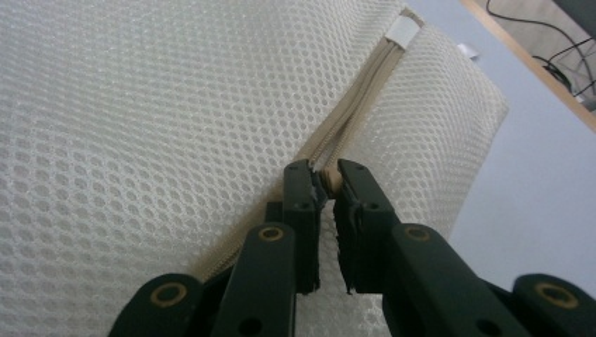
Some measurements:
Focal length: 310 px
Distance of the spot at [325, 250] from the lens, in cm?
It's roughly 9.0 cm from the lens.

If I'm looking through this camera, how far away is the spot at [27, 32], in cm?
Roughly 10.2 cm.

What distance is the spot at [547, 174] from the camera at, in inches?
About 6.8 in from the camera.

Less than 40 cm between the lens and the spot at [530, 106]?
yes

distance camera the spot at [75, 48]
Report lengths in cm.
10.8 cm or so.

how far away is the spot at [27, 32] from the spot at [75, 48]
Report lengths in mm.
The distance is about 13 mm.

